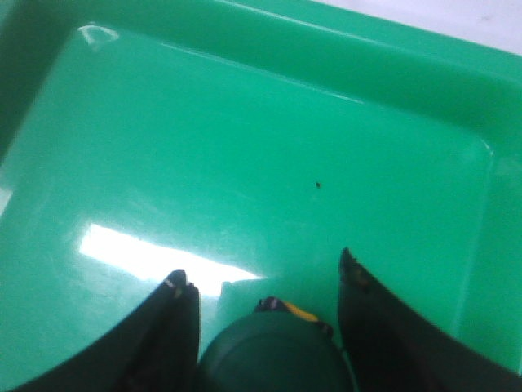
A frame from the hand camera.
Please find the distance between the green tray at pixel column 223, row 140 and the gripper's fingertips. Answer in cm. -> 9.6 cm
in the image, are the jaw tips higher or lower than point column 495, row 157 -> lower
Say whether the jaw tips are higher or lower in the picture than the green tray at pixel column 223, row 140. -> lower
